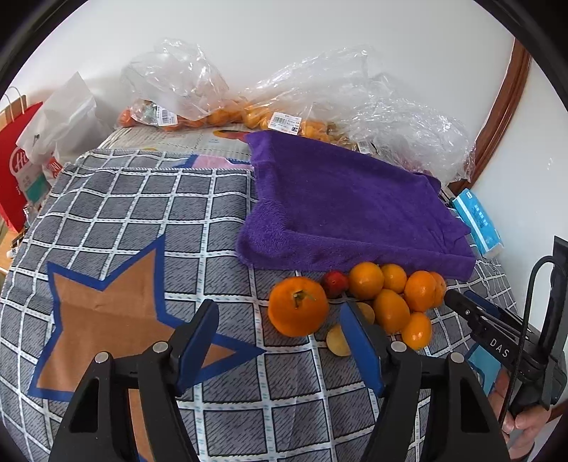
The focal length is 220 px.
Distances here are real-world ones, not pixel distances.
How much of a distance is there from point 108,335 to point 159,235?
0.320 feet

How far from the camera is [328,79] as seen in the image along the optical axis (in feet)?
1.039

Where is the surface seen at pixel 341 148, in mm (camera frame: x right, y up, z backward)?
(97, 156, -312)

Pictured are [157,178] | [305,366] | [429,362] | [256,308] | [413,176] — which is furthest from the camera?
[413,176]

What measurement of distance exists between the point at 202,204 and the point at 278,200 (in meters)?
0.080

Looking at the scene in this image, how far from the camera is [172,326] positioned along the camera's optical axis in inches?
5.12

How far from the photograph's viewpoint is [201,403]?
10.1cm

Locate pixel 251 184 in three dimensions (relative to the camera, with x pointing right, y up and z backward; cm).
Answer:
(-3.3, 7.2, -24.4)

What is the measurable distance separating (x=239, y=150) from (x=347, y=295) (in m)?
0.247

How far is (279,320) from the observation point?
0.137 metres

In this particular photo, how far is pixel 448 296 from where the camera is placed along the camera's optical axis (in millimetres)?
171

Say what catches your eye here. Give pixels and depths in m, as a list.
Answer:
- checked cloth (149, 213): 0.186 m

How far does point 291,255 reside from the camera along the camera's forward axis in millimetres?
173

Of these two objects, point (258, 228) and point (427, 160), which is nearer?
point (258, 228)

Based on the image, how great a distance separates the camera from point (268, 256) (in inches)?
6.84

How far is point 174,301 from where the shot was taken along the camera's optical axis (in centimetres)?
14.1

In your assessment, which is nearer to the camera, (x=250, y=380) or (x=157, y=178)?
(x=250, y=380)

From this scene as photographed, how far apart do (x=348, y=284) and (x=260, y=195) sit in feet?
0.354
